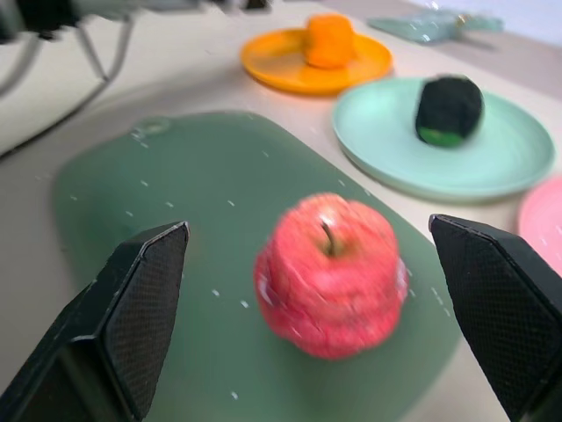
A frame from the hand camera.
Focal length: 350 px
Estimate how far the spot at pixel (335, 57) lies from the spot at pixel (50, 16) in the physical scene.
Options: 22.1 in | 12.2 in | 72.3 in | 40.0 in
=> 12.2 in
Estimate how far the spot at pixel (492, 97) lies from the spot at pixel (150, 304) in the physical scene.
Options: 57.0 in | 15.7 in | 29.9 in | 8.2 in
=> 15.7 in
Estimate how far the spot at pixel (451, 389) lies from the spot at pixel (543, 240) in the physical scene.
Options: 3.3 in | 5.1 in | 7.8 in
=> 5.1 in
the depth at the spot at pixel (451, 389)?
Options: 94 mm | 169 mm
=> 169 mm
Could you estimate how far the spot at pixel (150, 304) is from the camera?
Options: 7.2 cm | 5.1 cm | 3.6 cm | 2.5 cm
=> 7.2 cm
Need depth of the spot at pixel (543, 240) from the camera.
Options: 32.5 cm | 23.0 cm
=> 23.0 cm
